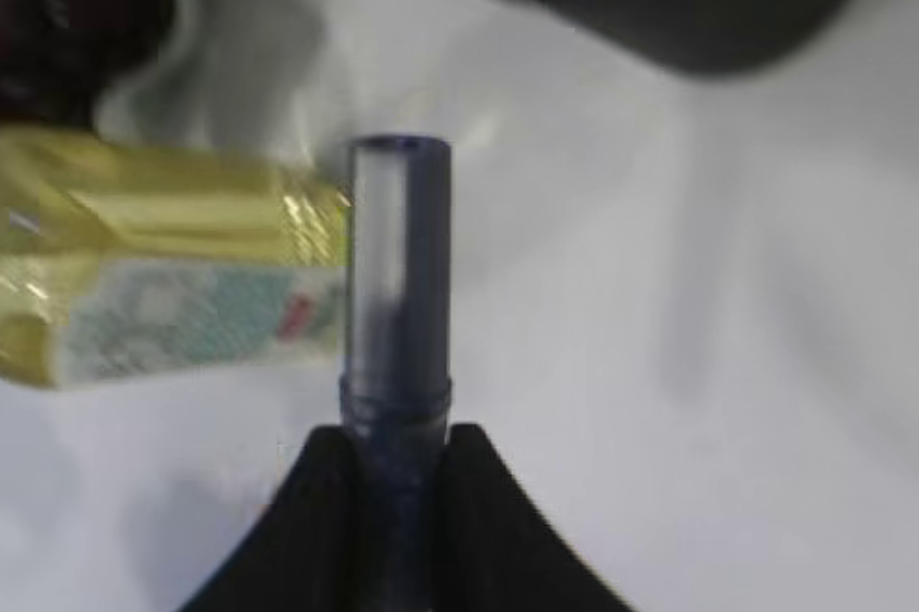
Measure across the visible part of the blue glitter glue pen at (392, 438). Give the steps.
Real size ≈ 1.1 cm
Edges: (350, 438), (445, 438)
Apparent size = 445 - 350 = 95 px
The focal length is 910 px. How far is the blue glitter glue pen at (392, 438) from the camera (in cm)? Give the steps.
Depth = focal length · real size / apparent size = 910 · 1.1 / 95 = 10.5 cm
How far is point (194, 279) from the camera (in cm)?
26.2
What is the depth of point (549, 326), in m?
0.296
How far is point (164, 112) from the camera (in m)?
0.399
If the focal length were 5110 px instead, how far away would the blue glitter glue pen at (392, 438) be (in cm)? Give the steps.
Depth = focal length · real size / apparent size = 5110 · 1.1 / 95 = 59.2 cm
